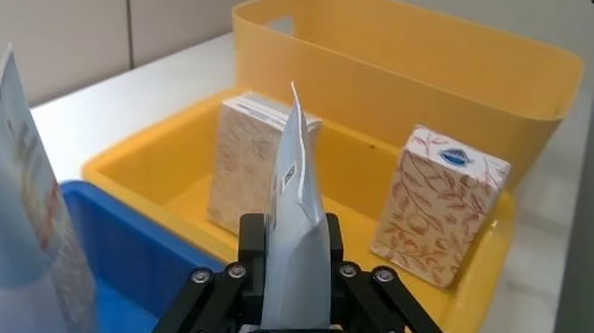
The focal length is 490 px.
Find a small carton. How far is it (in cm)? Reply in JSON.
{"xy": [448, 184], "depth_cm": 30.3}
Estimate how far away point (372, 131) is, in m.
0.396
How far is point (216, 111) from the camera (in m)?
0.399
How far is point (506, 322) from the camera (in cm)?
33.3
